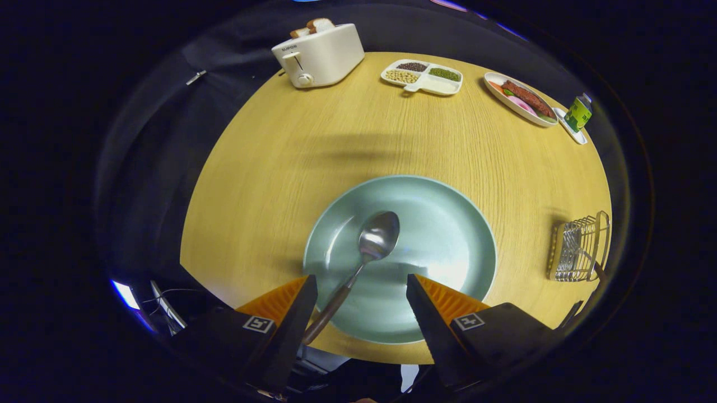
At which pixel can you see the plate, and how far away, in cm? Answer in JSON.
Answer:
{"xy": [448, 224], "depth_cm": 18.5}

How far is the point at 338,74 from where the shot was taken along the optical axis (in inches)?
10.91

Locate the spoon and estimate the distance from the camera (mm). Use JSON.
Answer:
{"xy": [366, 252], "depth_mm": 187}

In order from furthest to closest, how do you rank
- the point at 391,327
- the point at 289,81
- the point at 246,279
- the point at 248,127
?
the point at 289,81
the point at 248,127
the point at 246,279
the point at 391,327

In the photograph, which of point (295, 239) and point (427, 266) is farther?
point (295, 239)

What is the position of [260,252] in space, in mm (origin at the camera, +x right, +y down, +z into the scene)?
(-143, 69, 222)

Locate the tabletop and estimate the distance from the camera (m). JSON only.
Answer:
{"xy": [314, 145], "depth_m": 0.256}

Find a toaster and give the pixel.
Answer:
(319,52)

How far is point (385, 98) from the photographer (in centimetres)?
26.9

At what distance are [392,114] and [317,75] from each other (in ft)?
0.634

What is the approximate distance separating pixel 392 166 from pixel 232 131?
411mm

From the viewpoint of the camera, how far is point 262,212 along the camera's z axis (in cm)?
23.9

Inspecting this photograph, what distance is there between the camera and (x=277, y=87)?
14.49 inches

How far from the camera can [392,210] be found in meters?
0.199

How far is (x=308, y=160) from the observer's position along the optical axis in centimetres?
24.9

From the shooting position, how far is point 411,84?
0.813ft

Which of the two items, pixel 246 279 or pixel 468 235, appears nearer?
pixel 468 235

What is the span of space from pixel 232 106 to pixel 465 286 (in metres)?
1.053

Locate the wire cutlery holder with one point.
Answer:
[577,248]

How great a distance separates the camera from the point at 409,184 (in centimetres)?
19.3

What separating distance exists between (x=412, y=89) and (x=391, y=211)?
0.245 meters

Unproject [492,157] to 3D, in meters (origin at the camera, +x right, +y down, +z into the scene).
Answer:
(0.182, -0.083, 0.202)
